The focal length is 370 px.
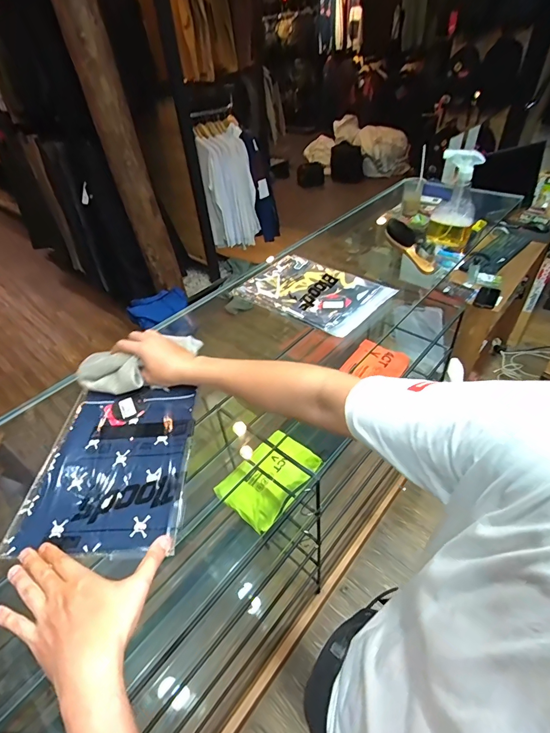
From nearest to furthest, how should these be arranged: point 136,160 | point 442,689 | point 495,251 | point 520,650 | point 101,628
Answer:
point 520,650, point 442,689, point 101,628, point 495,251, point 136,160

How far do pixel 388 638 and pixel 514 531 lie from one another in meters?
0.24

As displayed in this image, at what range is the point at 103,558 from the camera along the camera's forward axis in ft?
1.41

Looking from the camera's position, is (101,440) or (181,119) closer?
(101,440)

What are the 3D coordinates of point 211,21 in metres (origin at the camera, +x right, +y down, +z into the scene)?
(-0.335, -1.811, 1.932)

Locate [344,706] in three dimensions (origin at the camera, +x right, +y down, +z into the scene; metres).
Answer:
(0.081, 0.393, 0.426)

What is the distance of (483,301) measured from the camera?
1.39m

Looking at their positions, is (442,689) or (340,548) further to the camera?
(340,548)

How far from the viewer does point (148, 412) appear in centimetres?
59.7

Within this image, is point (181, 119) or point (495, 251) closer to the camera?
point (495, 251)

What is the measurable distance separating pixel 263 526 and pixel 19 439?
6.120 ft

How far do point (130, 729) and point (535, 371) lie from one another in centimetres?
254.3

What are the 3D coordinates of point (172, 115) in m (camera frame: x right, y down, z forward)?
(-0.633, -1.557, 2.287)

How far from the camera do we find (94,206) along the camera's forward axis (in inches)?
94.65

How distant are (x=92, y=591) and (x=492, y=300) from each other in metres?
1.50

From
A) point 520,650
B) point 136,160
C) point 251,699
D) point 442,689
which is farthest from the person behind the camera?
point 136,160

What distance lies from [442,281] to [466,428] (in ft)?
4.47

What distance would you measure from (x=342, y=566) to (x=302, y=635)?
0.887 ft

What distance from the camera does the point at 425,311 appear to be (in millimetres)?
1559

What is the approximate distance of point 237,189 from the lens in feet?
8.75

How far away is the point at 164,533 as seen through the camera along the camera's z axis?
1.472 ft

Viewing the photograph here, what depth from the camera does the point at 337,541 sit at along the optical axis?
132.4cm

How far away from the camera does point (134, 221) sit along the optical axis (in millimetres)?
2390
